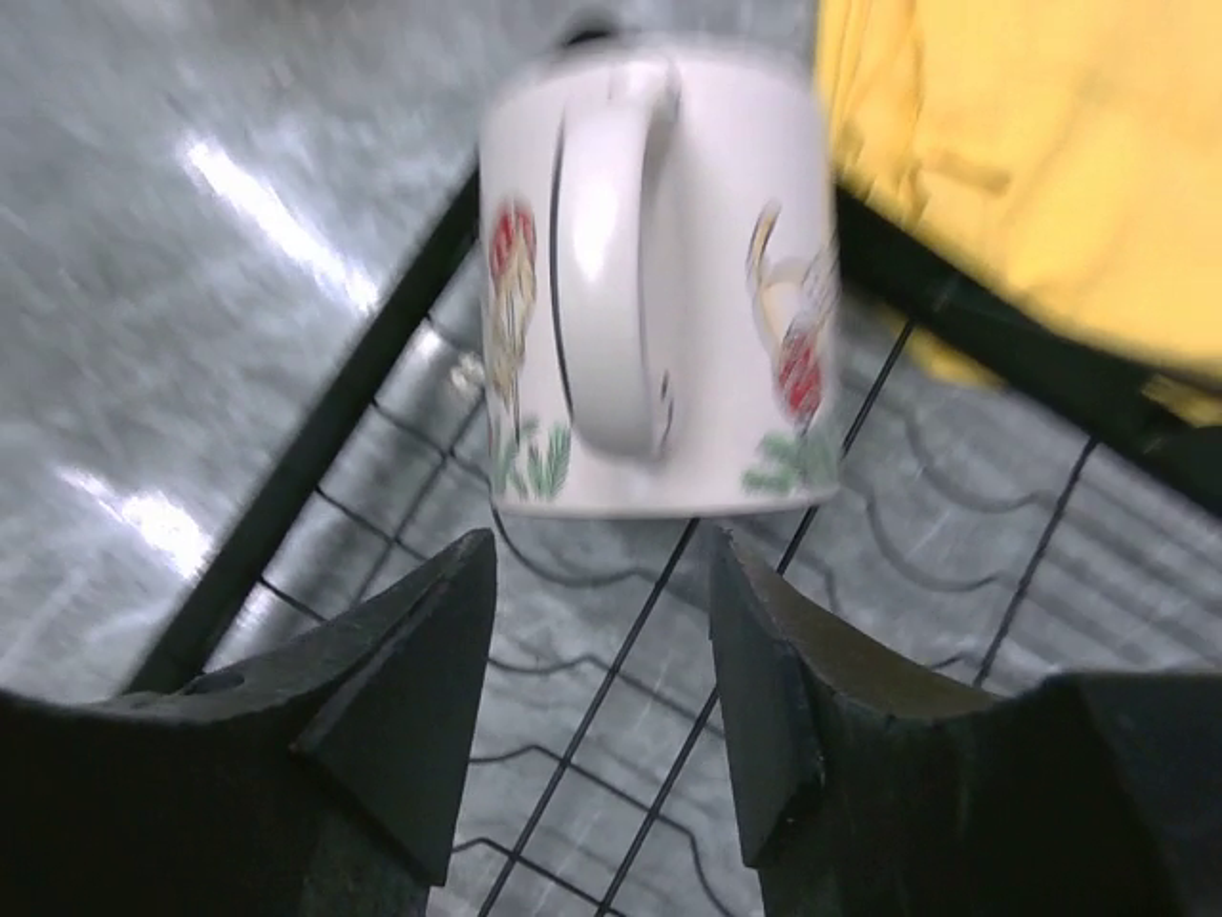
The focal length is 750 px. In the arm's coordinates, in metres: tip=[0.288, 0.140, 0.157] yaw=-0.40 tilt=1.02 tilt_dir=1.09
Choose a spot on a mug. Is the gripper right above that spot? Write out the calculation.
Mug: pixel (659, 224)
Where the gripper would land: (568, 552)
Offset right in the image ≈ 0.014 m
Offset up in the image ≈ 0.072 m
Image right, in the arm's axes = (cos(yaw), sin(yaw)) = (cos(-0.40), sin(-0.40)) = (0.921, -0.389)
Image up, in the arm's axes = (-sin(yaw), cos(yaw)) = (0.389, 0.921)
Move = offset right · image right + offset up · image up = 0.014 · (0.921, -0.389) + 0.072 · (0.389, 0.921) = (0.041, 0.061) m
Goal = tip + move = (0.288, 0.140) + (0.041, 0.061) = (0.329, 0.201) m
Length of the move = √(0.041² + 0.061²) = 0.073 m
Lined up (within 0.02 m)? 0.073 ≥ 0.02, so no
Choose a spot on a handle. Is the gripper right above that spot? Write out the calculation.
Handle: pixel (621, 409)
Where the gripper would land: (568, 552)
Offset right in the image ≈ 0.005 m
Offset up in the image ≈ 0.028 m
Image right, in the arm's axes = (cos(yaw), sin(yaw)) = (cos(-0.40), sin(-0.40)) = (0.921, -0.389)
Image up, in the arm's axes = (-sin(yaw), cos(yaw)) = (0.389, 0.921)
Move = offset right · image right + offset up · image up = 0.005 · (0.921, -0.389) + 0.028 · (0.389, 0.921) = (0.015, 0.024) m
Goal = tip + move = (0.288, 0.140) + (0.015, 0.024) = (0.303, 0.164) m
Length of the move = √(0.015² + 0.024²) = 0.028 m
Lined up (within 0.02 m)? 0.028 ≥ 0.02, so no
